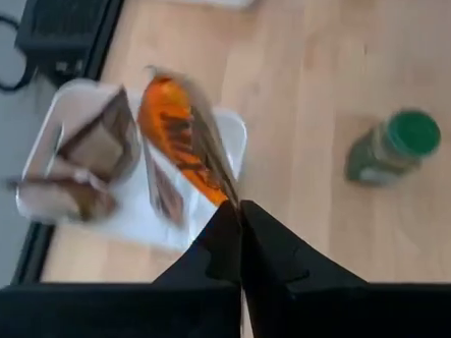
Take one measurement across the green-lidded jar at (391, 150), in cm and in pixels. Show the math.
Actual size ≈ 4.8 cm
Edges: (376, 127), (405, 172)
Size in pixels = √((405 − 376)² + (172 − 127)²) = 54 px
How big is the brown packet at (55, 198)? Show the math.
Actual size ≈ 9.6 cm
Edges: (18, 197), (115, 200)
Size in pixels = √((115 − 18)² + (200 − 197)²) = 97 px
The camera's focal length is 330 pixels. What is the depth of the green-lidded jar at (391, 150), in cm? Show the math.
Depth = focal length × actual size / size in pixels = 330 × 4.8 / 54 = 29.3 cm
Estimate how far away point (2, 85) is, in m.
1.229
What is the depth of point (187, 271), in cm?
6.1
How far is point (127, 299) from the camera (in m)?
0.034
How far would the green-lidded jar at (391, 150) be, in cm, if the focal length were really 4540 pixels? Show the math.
Depth = focal length × actual size / size in pixels = 4540 × 4.8 / 54 = 403.6 cm
